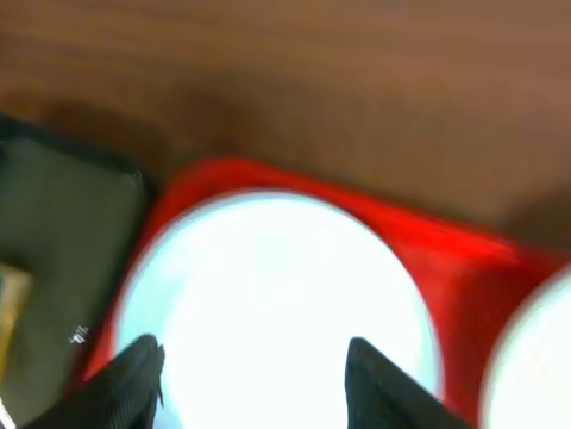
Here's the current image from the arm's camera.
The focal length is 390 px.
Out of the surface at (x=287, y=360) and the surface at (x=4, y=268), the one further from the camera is the surface at (x=4, y=268).
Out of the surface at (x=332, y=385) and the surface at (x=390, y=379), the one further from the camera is the surface at (x=332, y=385).
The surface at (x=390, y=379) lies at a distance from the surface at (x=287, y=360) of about 17 cm.
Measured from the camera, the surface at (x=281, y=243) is 25 cm away.
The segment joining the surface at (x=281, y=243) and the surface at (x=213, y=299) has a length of 6 cm.
